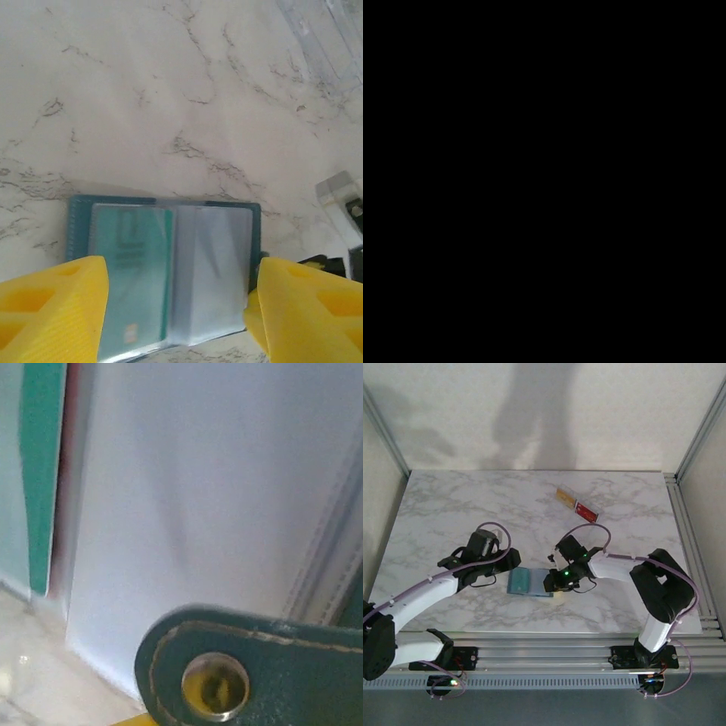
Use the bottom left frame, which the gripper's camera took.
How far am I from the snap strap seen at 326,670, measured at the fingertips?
4.1 centimeters
